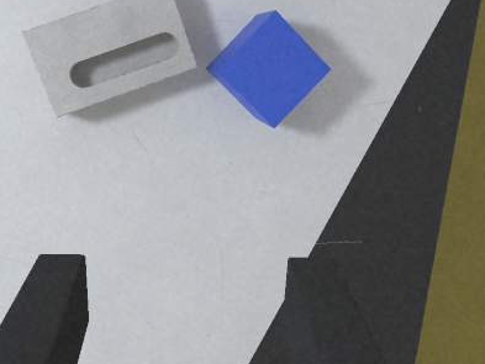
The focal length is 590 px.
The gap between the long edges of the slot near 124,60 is 12 mm.
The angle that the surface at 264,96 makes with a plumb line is 90°.
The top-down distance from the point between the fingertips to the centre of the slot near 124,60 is 44 mm.
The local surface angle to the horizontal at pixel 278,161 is 0°.
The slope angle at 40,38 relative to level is 0°.
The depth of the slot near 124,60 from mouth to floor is 12 mm.
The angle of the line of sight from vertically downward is 17°.
